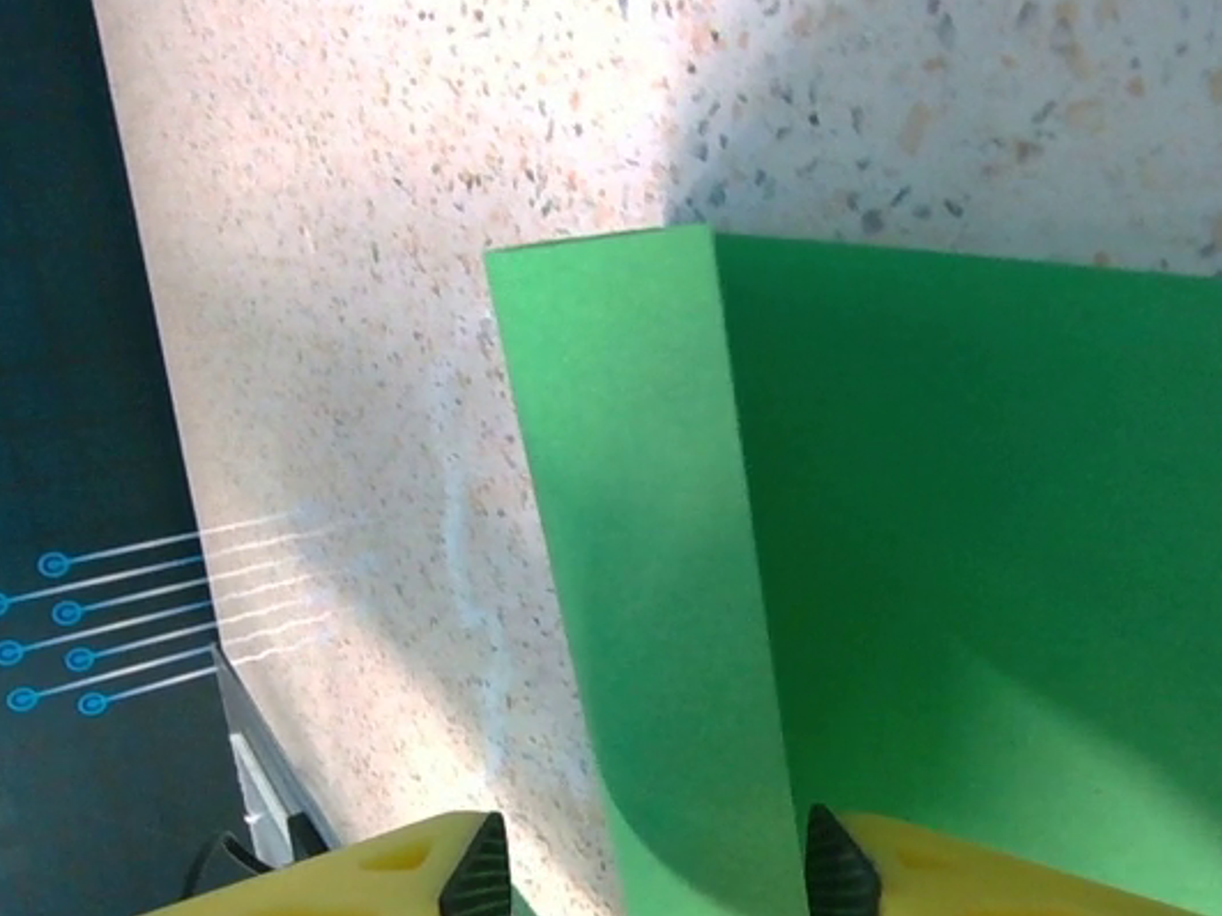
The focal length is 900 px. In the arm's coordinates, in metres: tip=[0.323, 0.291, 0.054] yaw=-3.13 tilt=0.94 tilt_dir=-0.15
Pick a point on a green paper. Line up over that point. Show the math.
Green paper: pixel (1048, 512)
Spot straight below the gripper: (681, 843)
Offset right in the image ≈ 0.013 m
Offset up in the image ≈ 0.032 m
Image right, in the arm's axes = (cos(yaw), sin(yaw)) = (cos(-3.13), sin(-3.13)) = (-1.000, -0.012)
Image up, in the arm's axes = (-sin(yaw), cos(yaw)) = (0.012, -1.000)
Move = offset right · image right + offset up · image up = 0.013 · (-1.000, -0.012) + 0.032 · (0.012, -1.000) = (-0.013, -0.032) m
Target = tip + move = (0.323, 0.291) + (-0.013, -0.032) = (0.310, 0.259) m
Distance to move = √((-0.013)² + (-0.032)²) = 0.035 m
Lined up before the move (within 0.02 m)? 0.035 ≥ 0.02, so no
